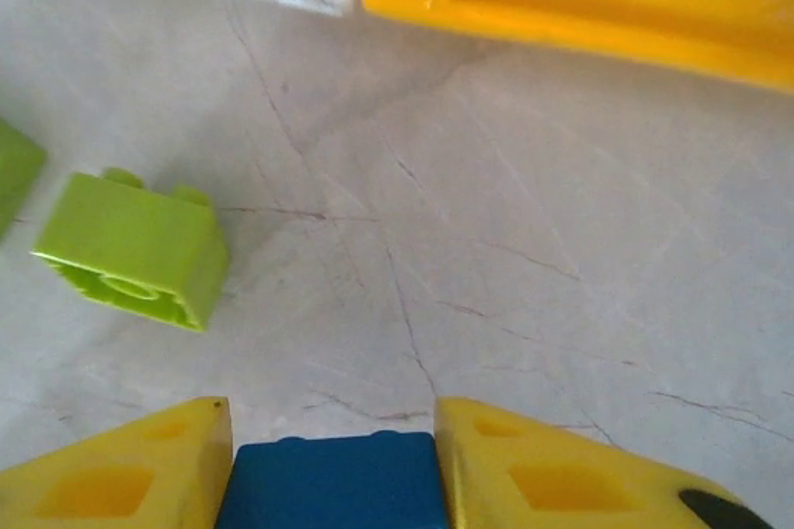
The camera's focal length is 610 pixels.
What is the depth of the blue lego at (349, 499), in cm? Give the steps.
True size ~ 2.8 cm
Edges: (225, 499), (443, 499)
Apparent size = 443 - 225 = 218 px
Depth = focal length * true size / apparent size = 610 * 2.8 / 218 = 7.8 cm
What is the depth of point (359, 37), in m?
0.140
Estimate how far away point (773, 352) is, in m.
0.136
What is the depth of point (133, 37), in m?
0.147
